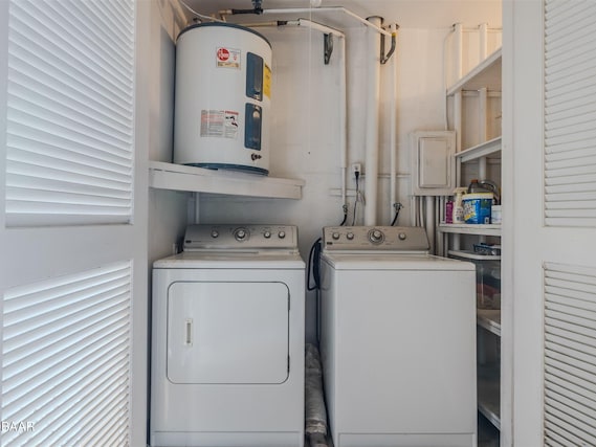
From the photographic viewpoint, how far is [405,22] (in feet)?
7.55

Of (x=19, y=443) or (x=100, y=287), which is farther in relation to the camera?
(x=100, y=287)

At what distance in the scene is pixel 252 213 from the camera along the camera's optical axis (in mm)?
2332

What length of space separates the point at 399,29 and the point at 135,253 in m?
2.32

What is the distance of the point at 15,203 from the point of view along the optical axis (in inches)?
28.0

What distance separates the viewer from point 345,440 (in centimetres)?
154

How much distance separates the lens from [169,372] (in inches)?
58.0

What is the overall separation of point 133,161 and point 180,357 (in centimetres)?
89

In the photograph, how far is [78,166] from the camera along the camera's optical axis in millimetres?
920

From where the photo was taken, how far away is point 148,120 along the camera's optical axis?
136 centimetres

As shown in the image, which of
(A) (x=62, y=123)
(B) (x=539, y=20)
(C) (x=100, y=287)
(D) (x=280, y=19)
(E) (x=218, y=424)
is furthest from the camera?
(D) (x=280, y=19)

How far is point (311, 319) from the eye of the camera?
2322mm

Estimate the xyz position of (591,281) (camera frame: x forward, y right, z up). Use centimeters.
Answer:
(107, 92, -18)

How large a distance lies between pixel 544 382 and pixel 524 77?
1.12 metres

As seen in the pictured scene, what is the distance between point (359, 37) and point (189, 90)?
1.39m

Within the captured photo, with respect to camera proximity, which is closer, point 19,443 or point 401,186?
point 19,443

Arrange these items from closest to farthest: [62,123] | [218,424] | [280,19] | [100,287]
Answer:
[62,123] → [100,287] → [218,424] → [280,19]

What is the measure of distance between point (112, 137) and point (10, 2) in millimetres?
451

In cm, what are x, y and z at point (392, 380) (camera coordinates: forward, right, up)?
(153, 43, -72)

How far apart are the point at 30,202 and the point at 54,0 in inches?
20.7

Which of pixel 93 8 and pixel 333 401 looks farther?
pixel 333 401

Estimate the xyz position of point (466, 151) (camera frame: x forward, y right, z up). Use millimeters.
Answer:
(2078, 1040, 447)

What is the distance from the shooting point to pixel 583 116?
43.0 inches
